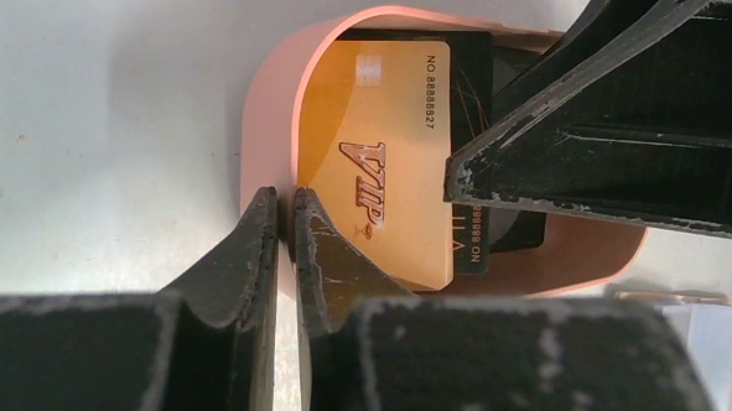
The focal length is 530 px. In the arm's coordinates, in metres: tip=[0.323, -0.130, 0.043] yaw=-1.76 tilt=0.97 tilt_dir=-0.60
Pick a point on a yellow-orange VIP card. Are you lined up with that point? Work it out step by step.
Yellow-orange VIP card: pixel (384, 159)
Going straight down, the gripper lands at: (234, 186)
Error right in the image ~ 0.044 m
Error up in the image ~ 0.008 m
Image right, in the arm's axes = (cos(yaw), sin(yaw)) = (cos(-1.76), sin(-1.76)) = (-0.188, -0.982)
Image up, in the arm's axes = (-sin(yaw), cos(yaw)) = (0.982, -0.188)
Move = error right * image right + error up * image up = 0.044 * (-0.188, -0.982) + 0.008 * (0.982, -0.188) = (0.000, -0.045) m
Target = tip + move = (0.323, -0.130) + (0.000, -0.045) = (0.323, -0.175) m
Distance to move = sqrt(0.000**2 + (-0.045)**2) = 0.045 m
Lined up (within 0.02 m)? 0.045 >= 0.02, so no
